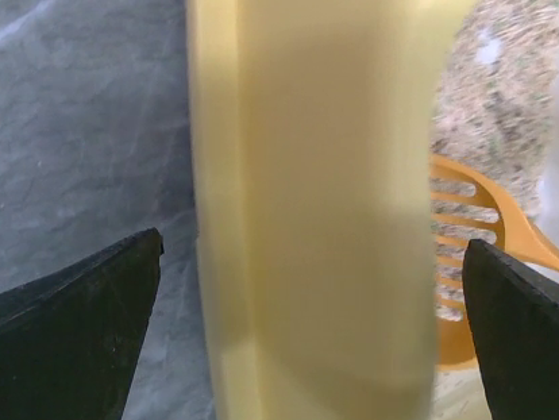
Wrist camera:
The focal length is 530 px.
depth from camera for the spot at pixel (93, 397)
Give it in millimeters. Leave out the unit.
115
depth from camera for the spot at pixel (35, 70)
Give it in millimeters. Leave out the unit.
206
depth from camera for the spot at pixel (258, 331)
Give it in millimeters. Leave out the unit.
165
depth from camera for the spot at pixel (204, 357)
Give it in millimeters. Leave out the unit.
265
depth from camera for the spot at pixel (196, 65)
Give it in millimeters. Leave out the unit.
150
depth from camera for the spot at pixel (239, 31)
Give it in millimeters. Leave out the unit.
147
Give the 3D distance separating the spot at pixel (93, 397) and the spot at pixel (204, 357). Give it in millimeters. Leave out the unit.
154
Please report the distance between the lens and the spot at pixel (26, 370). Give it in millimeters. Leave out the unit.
91
